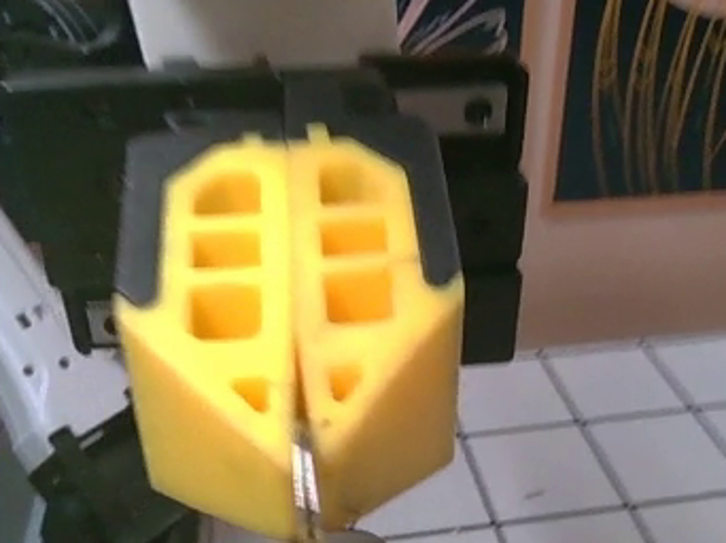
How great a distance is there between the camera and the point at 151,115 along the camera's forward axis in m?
0.162

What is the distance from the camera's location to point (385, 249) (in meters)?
0.132

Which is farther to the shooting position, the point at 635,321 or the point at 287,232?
the point at 635,321

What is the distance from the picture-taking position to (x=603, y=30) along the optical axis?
0.726 metres

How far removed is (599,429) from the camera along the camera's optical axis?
0.668 metres

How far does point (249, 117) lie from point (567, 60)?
0.625 m

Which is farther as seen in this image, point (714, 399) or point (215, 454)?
point (714, 399)

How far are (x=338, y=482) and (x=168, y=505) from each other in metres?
0.369

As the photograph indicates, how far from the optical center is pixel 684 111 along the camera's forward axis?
770 millimetres

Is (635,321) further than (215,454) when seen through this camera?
Yes

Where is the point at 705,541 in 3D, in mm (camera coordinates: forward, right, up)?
(556, 237, -186)

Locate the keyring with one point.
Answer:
(306, 463)

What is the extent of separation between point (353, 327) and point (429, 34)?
0.620 meters

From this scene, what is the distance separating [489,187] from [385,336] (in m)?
0.074

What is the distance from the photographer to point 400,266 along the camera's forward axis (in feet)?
0.416

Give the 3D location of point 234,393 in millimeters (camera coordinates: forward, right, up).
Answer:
(111, -17, -16)

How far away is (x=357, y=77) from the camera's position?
0.536 ft

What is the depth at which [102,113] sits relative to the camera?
160mm
